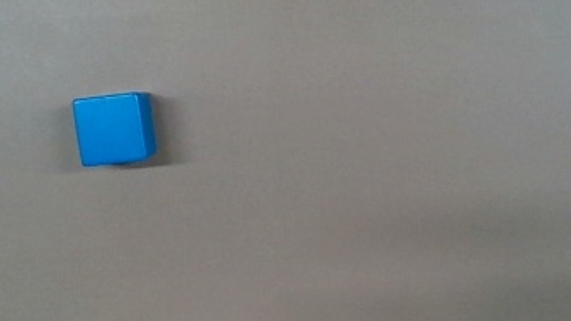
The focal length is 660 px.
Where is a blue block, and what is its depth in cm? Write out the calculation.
Location: (116, 133)
Edges: (78, 134), (153, 124)
Apparent size = √((153 - 78)² + (134 - 124)²) = 76 px
Physical size ≈ 5.6 cm
Depth = focal length × physical size / apparent size = 660 × 5.6 / 76 = 48.6 cm
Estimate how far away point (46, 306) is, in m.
0.55
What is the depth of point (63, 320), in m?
0.55
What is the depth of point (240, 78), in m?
0.52
